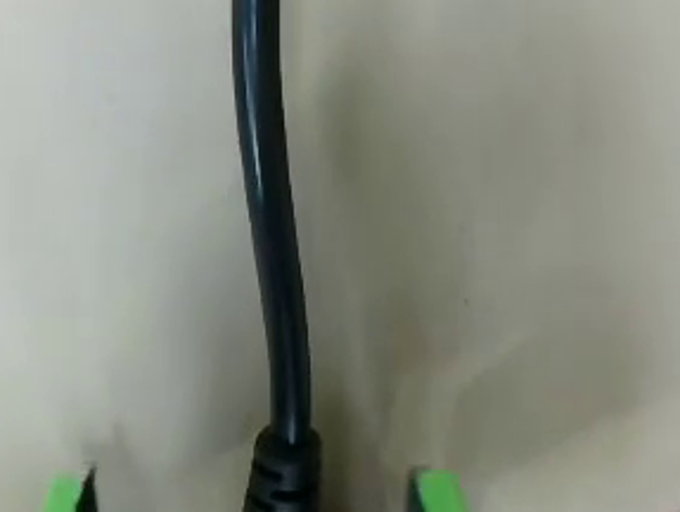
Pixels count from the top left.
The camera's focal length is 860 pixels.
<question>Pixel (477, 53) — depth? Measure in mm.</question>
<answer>It's 145 millimetres away.</answer>
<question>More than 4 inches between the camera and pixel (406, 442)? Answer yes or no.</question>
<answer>yes</answer>
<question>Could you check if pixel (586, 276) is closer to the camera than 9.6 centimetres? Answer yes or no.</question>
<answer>no</answer>
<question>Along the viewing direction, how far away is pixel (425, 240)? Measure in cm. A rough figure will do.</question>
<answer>15 centimetres or so.</answer>
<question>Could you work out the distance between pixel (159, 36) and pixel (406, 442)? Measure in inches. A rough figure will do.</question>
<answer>That's roughly 3 inches.</answer>
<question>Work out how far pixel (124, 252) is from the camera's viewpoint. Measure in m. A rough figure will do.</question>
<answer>I'd estimate 0.15 metres.</answer>
